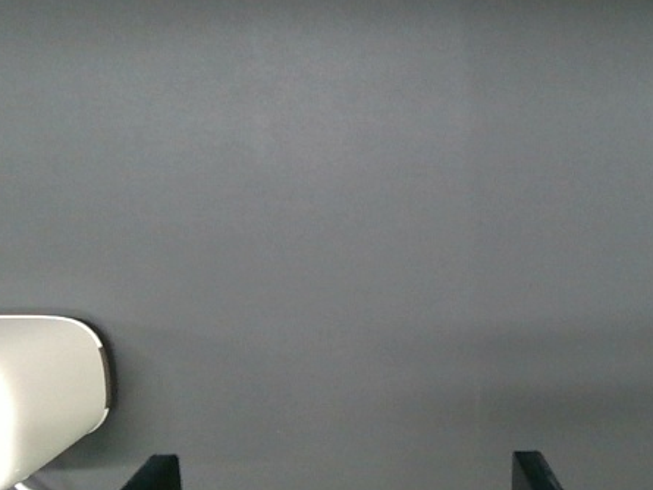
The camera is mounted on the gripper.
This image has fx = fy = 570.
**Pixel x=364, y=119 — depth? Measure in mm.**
About 585 mm.

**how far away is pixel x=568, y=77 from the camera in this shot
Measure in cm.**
About 55.2 cm.

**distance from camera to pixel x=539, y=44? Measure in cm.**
About 55.3 cm.

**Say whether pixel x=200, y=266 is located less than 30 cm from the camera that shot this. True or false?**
False.

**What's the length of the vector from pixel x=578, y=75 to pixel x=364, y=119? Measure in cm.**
About 21.8 cm.

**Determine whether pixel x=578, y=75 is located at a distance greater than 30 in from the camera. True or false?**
False.

